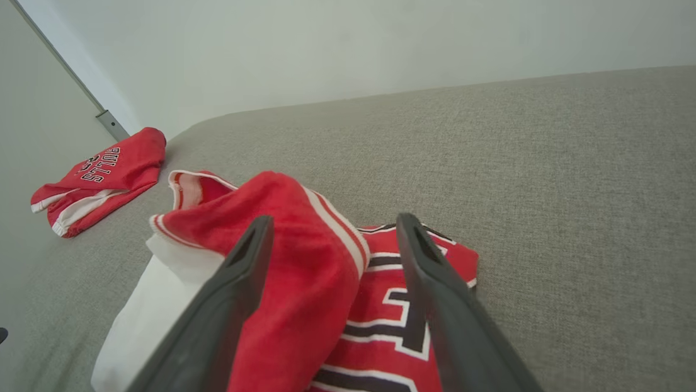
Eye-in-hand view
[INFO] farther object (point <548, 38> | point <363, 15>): point <363, 15>
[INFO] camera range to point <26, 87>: 29.7 inches
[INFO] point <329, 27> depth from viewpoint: 20.7 inches
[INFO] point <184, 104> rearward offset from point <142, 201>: 18.4 inches
